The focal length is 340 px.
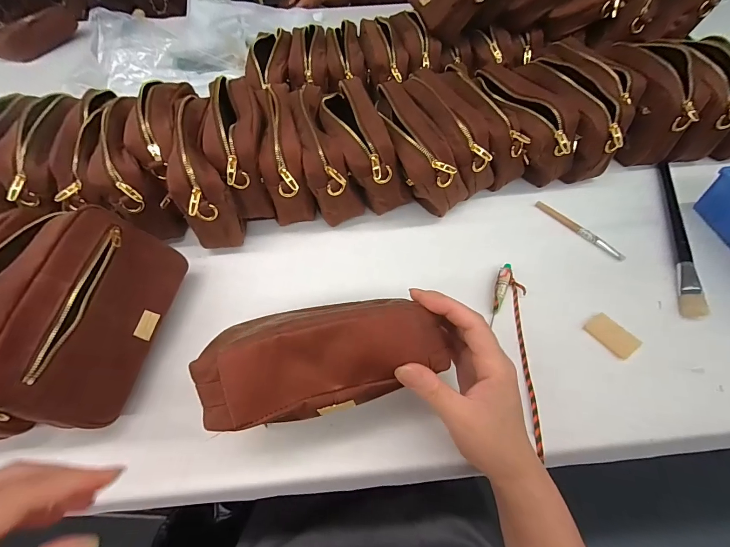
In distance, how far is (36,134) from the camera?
1.333 feet

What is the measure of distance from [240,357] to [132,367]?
6.57 inches

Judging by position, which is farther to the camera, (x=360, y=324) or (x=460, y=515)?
(x=460, y=515)

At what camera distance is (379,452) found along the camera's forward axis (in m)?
0.321

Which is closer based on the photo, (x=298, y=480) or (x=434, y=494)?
(x=298, y=480)

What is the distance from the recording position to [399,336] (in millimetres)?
244

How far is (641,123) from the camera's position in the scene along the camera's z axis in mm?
500

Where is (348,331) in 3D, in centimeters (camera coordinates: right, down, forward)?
(-1.2, 4.2, 24.2)

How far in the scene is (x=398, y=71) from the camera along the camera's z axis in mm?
564

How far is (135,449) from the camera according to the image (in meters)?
0.295

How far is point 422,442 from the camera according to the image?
1.021 ft

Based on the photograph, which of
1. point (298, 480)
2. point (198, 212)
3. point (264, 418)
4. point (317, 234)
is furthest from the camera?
point (317, 234)

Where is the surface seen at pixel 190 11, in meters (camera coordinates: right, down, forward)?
(-0.480, -0.720, 0.927)

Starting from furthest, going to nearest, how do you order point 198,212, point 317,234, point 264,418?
point 317,234, point 198,212, point 264,418

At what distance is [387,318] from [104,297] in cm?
24.8

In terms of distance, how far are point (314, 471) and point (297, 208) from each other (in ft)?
0.984

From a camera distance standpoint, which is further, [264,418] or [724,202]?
[724,202]

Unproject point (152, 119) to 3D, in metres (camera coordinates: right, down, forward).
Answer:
(-0.246, -0.179, 0.391)

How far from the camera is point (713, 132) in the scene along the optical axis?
1.661 feet

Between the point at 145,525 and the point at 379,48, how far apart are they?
1.114 metres

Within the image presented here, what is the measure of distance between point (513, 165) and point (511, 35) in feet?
1.018

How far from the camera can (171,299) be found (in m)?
0.362

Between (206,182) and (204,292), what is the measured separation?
0.129 meters
